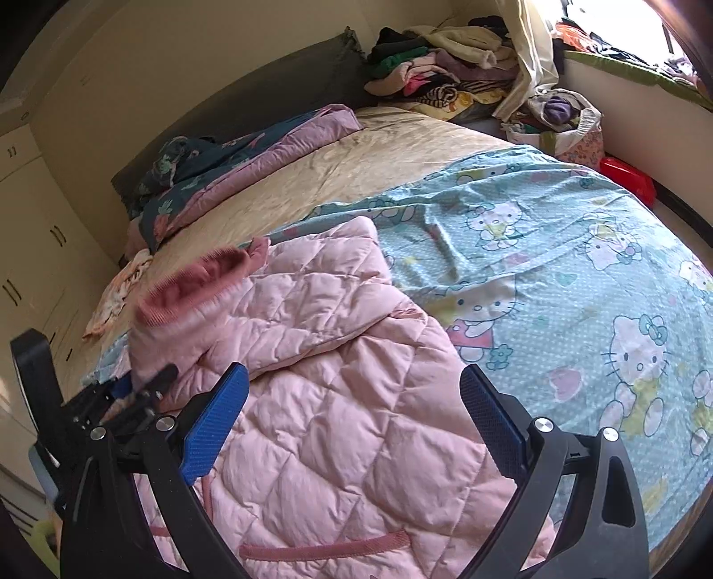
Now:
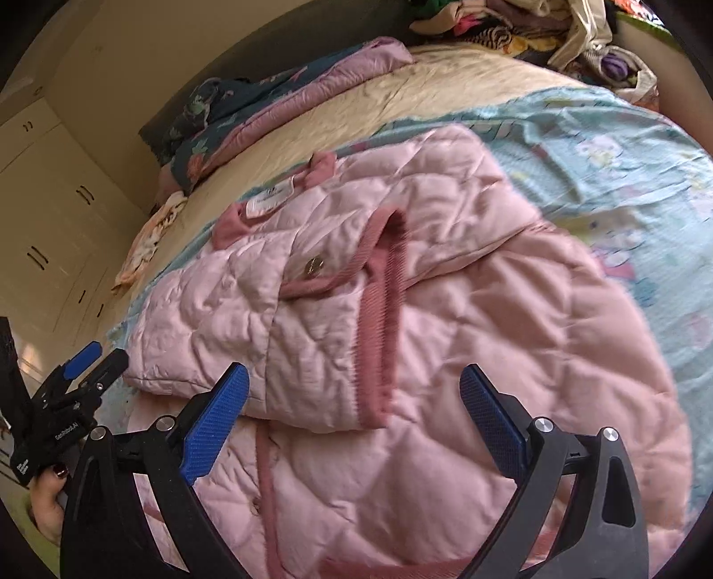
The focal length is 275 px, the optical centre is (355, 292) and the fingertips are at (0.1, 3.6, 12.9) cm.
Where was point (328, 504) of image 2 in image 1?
[242, 505]
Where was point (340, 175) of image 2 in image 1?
[266, 267]
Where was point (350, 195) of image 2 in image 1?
[267, 288]
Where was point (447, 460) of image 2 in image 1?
[310, 478]
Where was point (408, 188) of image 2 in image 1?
[305, 286]
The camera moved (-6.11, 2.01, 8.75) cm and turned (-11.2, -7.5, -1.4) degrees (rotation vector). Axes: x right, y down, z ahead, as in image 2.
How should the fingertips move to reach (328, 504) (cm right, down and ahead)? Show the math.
Same point in image 1: (242, 505)
Lens distortion: too large to triangulate
Depth by eye ≈ 12.7 cm
Right of the camera ≈ -1.6 cm
Down from the camera ≈ 12.7 cm
From the fingertips = (right, down, depth) - fingertips = (-1.6, 12.7, 12.7) - (0.1, 3.6, 12.9) = (-1.7, 9.1, -0.2) cm
Would closing now pinch that exact spot? no
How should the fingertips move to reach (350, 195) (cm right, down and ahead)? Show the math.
Same point in image 1: (267, 288)
Lens distortion: too large to triangulate
Depth by eye ≈ 24.7 cm
Right of the camera ≈ -0.4 cm
Down from the camera ≈ -9.1 cm
From the fingertips = (right, down, depth) - fingertips = (-0.4, -9.1, 24.7) - (0.1, 3.6, 12.9) = (-0.5, -12.7, 11.8) cm
Would closing now pinch that exact spot? no
